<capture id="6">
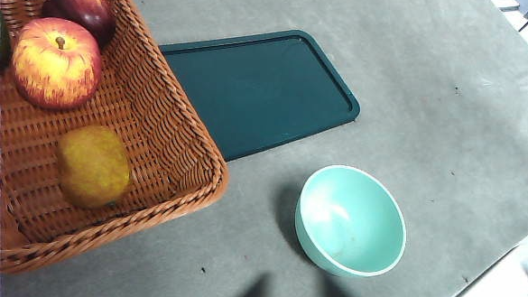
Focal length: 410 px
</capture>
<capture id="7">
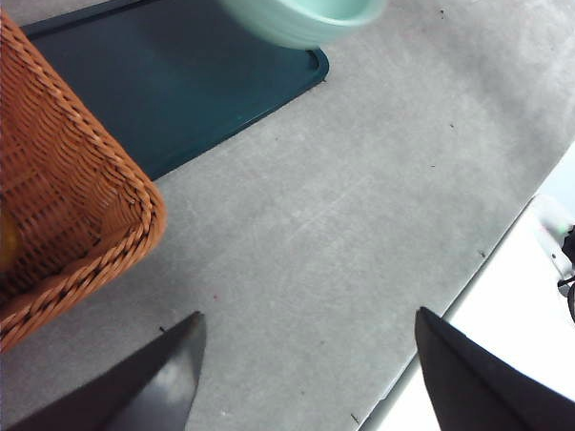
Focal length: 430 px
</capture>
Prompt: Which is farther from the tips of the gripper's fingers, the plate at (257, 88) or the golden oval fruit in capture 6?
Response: The plate

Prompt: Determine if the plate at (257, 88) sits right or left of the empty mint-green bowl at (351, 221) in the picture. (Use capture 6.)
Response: Left

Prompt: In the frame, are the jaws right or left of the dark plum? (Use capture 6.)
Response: Right

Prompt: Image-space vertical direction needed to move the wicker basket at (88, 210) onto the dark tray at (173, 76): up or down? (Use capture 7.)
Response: Up

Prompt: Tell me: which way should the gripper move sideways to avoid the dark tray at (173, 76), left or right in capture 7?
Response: Right

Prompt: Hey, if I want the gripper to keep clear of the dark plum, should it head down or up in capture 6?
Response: Down

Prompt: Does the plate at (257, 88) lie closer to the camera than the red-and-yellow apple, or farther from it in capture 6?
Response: Farther

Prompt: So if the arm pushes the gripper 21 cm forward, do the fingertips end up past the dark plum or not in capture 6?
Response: No

